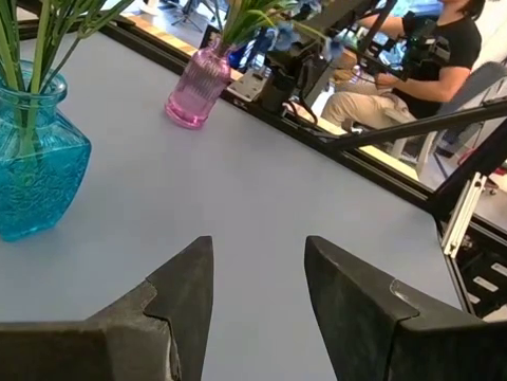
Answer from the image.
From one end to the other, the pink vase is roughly 119 millimetres.
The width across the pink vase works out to 56 millimetres.
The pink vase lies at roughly 451 millimetres from the camera.
